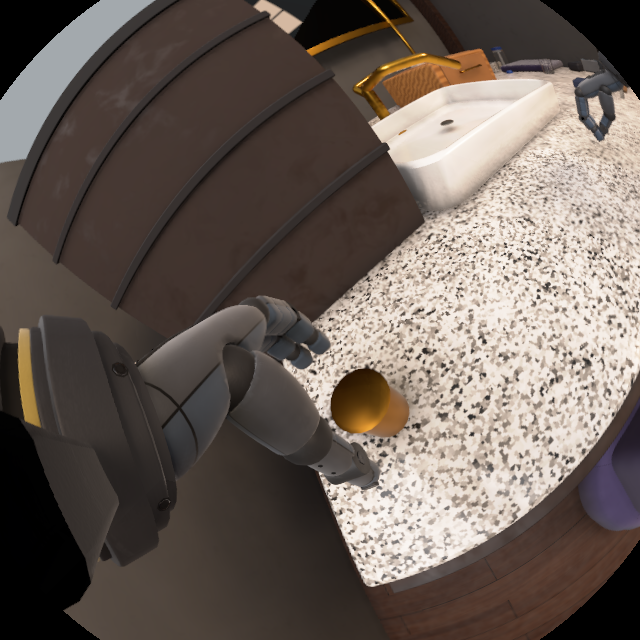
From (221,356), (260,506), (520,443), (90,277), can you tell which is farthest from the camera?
(260,506)

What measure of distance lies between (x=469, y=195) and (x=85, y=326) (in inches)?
16.71

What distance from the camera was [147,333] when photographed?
845 mm

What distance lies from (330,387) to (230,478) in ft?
2.424

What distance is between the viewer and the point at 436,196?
287 millimetres

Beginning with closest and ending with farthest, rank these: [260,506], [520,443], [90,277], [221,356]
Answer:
[221,356], [520,443], [90,277], [260,506]

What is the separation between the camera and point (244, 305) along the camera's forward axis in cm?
10.6

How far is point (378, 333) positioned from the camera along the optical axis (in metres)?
0.274

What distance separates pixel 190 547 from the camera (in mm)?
359

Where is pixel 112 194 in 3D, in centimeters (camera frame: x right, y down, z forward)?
(-23.6, -14.3, 16.3)

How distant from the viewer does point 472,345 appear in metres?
0.192

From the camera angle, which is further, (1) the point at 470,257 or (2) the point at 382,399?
(1) the point at 470,257

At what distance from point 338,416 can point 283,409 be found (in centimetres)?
12.3

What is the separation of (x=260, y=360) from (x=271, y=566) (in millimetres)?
924

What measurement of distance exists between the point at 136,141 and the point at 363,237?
314mm

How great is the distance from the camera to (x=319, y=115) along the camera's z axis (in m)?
0.194

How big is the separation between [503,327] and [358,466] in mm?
191

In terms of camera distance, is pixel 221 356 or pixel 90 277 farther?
pixel 90 277

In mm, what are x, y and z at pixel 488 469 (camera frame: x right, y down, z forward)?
(135, 120, 125)

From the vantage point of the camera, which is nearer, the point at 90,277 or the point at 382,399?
the point at 382,399

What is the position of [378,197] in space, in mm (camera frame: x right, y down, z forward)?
(78, -163, 276)

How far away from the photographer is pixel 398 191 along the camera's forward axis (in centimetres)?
27.8

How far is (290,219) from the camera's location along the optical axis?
258mm
